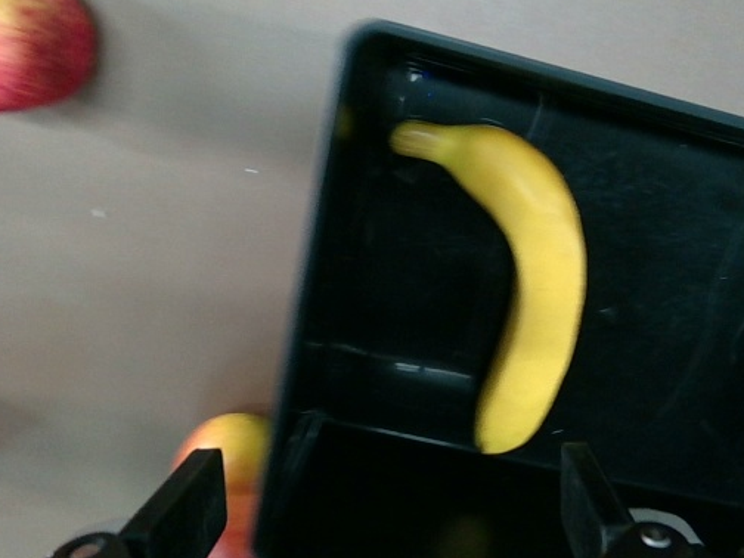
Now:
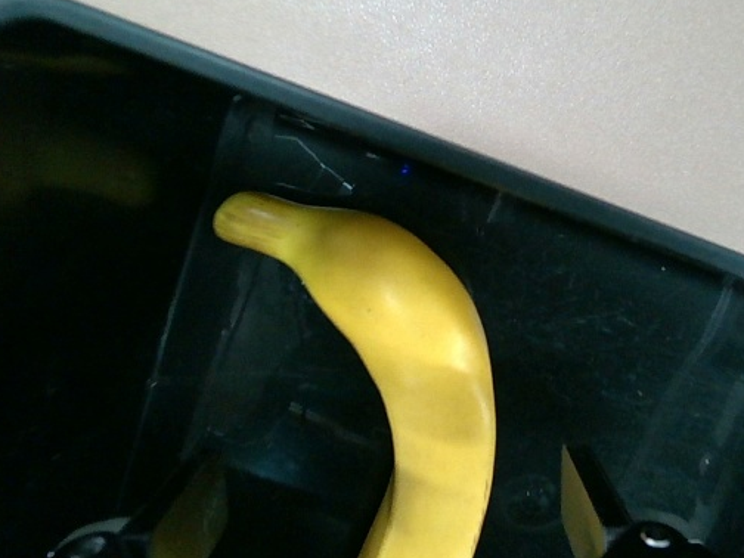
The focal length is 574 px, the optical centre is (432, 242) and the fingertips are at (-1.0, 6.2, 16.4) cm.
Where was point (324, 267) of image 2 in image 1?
[470, 159]
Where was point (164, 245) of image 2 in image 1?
[358, 163]
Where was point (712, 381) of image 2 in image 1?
[723, 220]
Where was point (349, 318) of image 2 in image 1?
[487, 192]
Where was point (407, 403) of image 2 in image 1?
[527, 237]
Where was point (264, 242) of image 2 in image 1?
[427, 151]
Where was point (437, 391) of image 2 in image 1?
[546, 228]
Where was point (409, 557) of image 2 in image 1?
[532, 340]
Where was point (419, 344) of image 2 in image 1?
[534, 199]
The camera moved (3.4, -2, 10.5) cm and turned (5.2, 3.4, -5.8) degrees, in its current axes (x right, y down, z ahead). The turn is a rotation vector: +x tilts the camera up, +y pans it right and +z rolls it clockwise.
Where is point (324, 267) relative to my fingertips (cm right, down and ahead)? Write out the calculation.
Match in image 1: (470, 159)
Lens distortion: small
With the camera's turn undone = (470, 159) rotated by (-5.2, -3.4, 5.8) degrees = (441, 214)
Parallax in x = 441 - 324 = 117 px
Pixels from centre = 441 - 432 = 9 px
Depth = (focal length * move right - pixels from centre * move ahead) / parallax = (574 * 3.4 - 9 * 10.5) / 117 = (1951.6 - 94.5) / 117 = 1857.1 / 117 = 15.9 cm
Right of the camera = (x - centre x) * depth / focal length = (324 - 432) * 15.9 / 574 = -3.0 cm
Down from the camera = (y - centre y) * depth / focal length = (267 - 242) * 15.9 / 574 = 0.7 cm
From the fingertips = (right, down, depth) - fingertips = (-3.0, 0.7, 15.9) - (-1.0, 6.2, 16.4) = (-2.0, -5.5, -0.5) cm
Is that point where the fingertips would close? no
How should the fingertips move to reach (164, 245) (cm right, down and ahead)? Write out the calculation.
Match in image 1: (358, 163)
Lens distortion: small
With the camera's turn undone = (358, 163) rotated by (-5.2, -3.4, 5.8) degrees = (330, 206)
Parallax in x = 330 - 164 = 166 px
Pixels from centre = 330 - 432 = -102 px
Depth = (focal length * move right - pixels from centre * move ahead) / parallax = (574 * 3.4 - (-102) * 10.5) / 166 = (1951.6 - (-1071)) / 166 = 3022.6 / 166 = 18.2 cm
Right of the camera = (x - centre x) * depth / focal length = (164 - 432) * 18.2 / 574 = -8.5 cm
Down from the camera = (y - centre y) * depth / focal length = (245 - 242) * 18.2 / 574 = 0.1 cm
From the fingertips = (right, down, depth) - fingertips = (-8.5, 0.1, 18.2) - (-1.0, 6.2, 16.4) = (-7.5, -6.1, 1.8) cm
Is that point where the fingertips would close? no
